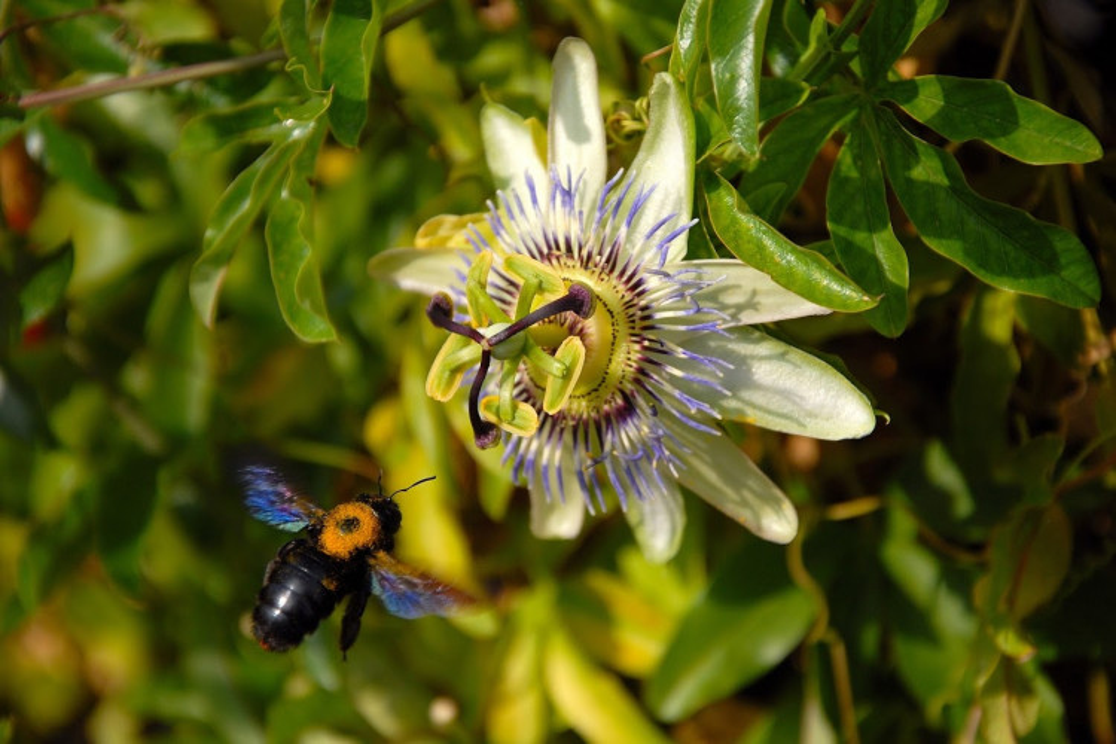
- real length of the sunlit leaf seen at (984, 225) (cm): 4
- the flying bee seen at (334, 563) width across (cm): 4
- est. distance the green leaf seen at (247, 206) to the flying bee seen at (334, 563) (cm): 6
